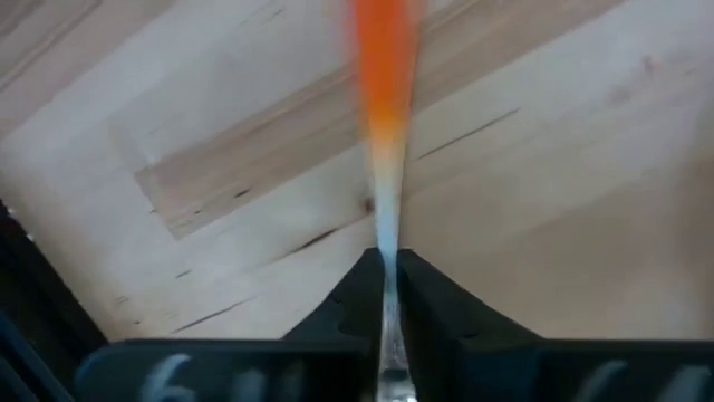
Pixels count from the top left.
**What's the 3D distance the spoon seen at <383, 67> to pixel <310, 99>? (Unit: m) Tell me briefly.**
Going straight from the spoon seen at <383, 67> to pixel <310, 99> covers 0.022 metres.

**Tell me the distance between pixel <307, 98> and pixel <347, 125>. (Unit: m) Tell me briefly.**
In the real scene, pixel <307, 98> and pixel <347, 125> are separated by 0.013 metres, point to point.

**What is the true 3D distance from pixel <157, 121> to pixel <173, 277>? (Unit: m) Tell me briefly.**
The direct distance between pixel <157, 121> and pixel <173, 277> works out to 0.052 metres.

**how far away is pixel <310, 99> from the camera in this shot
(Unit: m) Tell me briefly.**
In this image, the depth of pixel <310, 99> is roughly 0.100 metres.

